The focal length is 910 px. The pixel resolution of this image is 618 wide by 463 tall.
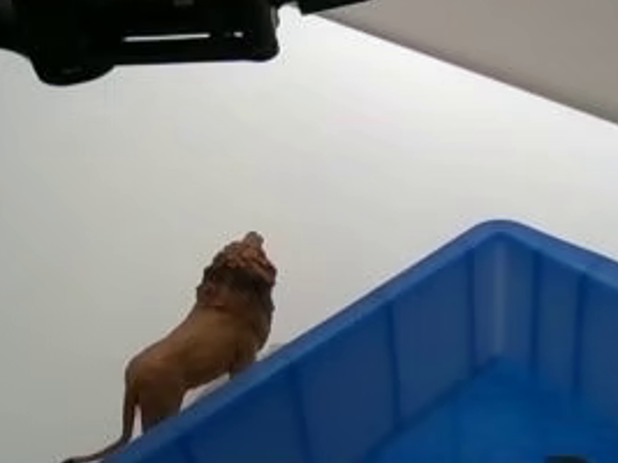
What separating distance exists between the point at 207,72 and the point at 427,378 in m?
0.395

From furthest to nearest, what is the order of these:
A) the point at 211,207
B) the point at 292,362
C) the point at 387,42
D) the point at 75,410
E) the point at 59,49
the point at 387,42 > the point at 211,207 > the point at 75,410 > the point at 292,362 > the point at 59,49

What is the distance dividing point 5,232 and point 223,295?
227mm

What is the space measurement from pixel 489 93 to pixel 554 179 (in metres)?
0.118

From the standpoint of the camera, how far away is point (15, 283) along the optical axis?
1.690 feet

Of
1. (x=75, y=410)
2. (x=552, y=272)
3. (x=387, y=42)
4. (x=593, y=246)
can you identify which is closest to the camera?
(x=552, y=272)

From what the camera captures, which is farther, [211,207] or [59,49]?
[211,207]

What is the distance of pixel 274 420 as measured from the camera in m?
0.326

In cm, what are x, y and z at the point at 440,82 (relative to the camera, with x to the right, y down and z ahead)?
(9.5, -10.6, 65.0)

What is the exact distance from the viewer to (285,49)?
0.722 m

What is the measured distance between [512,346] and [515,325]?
13 mm

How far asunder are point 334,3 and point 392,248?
301mm

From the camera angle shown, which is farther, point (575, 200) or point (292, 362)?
point (575, 200)

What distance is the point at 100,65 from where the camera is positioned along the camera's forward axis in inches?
8.08

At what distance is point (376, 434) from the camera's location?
36.7 centimetres

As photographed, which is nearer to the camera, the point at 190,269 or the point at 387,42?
the point at 190,269

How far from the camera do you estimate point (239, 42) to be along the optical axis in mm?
194

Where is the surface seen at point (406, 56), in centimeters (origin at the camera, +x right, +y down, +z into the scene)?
(7.5, -13.2, 69.3)

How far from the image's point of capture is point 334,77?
2.215 feet

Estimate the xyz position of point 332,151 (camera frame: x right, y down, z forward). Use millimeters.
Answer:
(16, -51, 588)

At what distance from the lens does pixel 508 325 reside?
15.47 inches

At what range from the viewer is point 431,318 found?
1.200ft

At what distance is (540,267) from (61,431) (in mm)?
224
